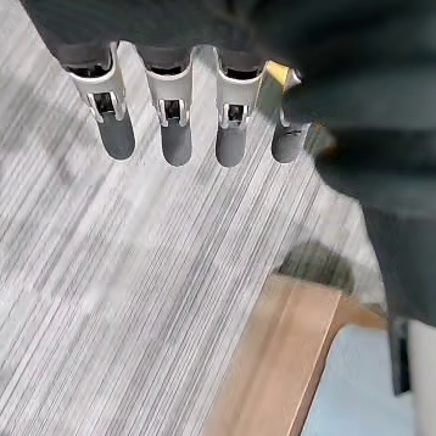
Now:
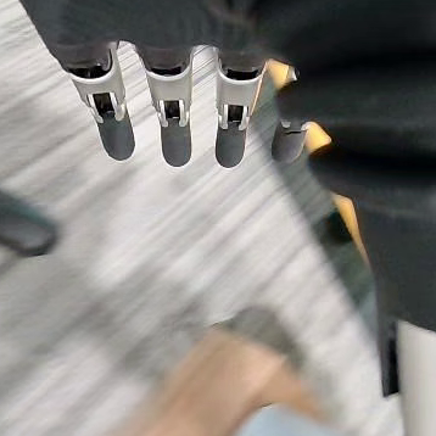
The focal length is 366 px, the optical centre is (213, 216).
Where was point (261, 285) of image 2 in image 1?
[298, 226]
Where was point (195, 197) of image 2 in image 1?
[224, 182]
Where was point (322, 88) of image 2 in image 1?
on the gripper
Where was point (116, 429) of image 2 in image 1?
[232, 368]
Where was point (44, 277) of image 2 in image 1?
[141, 292]
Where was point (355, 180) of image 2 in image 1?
on the gripper
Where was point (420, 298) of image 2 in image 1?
on the gripper
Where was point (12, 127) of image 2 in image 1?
[68, 193]
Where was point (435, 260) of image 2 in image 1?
on the gripper
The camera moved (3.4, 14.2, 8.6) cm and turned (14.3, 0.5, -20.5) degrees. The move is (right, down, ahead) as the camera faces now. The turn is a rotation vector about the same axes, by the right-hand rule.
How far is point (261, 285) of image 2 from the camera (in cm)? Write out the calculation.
Match in image 1: (298, 226)
Lens distortion: small
With the camera's turn undone = (298, 226) rotated by (-14.3, -0.5, 20.5) degrees = (273, 349)
Shift in y = 349 − 285 = 64 px
Pixels from centre = 349 − 216 = 133 px
Depth = (focal length × move down − pixels from centre × move ahead) / shift = (366 × 14.2 − 133 × 8.6) / 64 = (5197.2 − 1143.8) / 64 = 4053.4 / 64 = 63.3 cm
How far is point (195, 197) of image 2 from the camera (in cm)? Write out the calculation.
Match in image 1: (224, 182)
Lens distortion: small
With the camera's turn undone = (224, 182) rotated by (-14.3, -0.5, 20.5) degrees = (216, 277)
Shift in y = 277 − 197 = 80 px
Pixels from centre = 277 − 216 = 61 px
Depth = (focal length × move down − pixels from centre × move ahead) / shift = (366 × 14.2 − 61 × 8.6) / 80 = (5197.2 − 524.6) / 80 = 4672.6 / 80 = 58.4 cm
